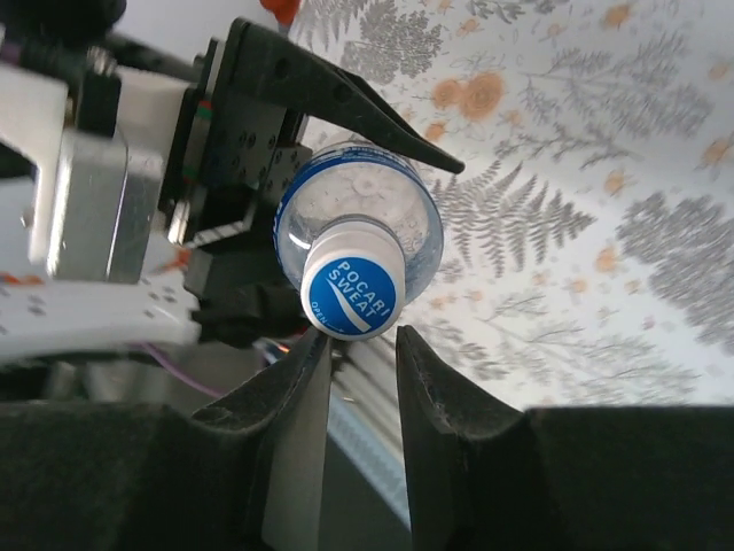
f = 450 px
Report the point-to-point distance between the surface at (122, 164) and the surface at (284, 133). In inches, please. Digits only. Answer: 4.6
I want to know how far the surface at (133, 319) is from the surface at (474, 288). In inches, please. Digits only. Answer: 12.3
Please report the distance between the lens and the surface at (122, 164). In inches, please. Digits only. Answer: 4.6
